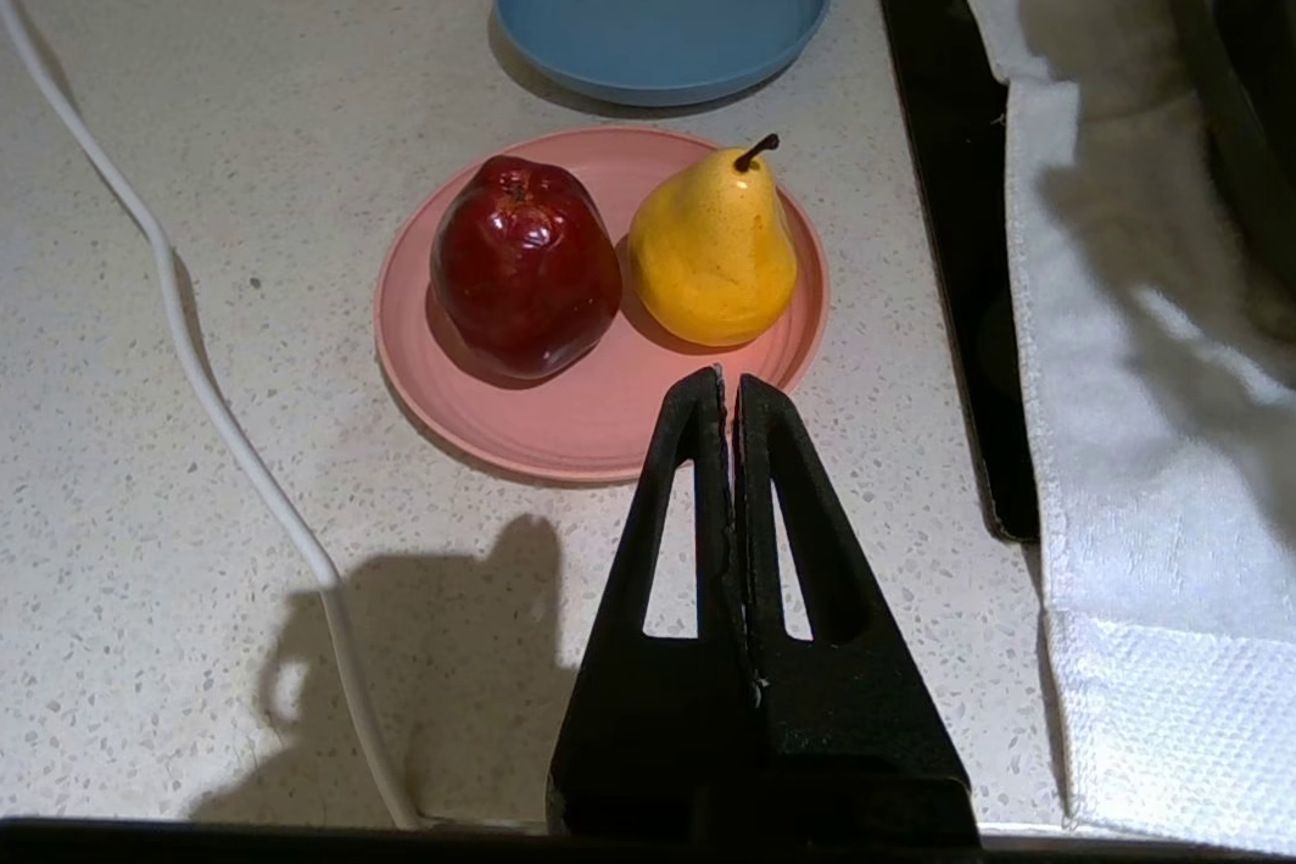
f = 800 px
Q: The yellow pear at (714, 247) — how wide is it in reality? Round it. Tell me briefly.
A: I'd say 7 centimetres.
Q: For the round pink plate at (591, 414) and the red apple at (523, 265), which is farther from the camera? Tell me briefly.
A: The more distant is the round pink plate.
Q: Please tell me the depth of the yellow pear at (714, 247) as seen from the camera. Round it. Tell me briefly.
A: 31 centimetres, roughly.
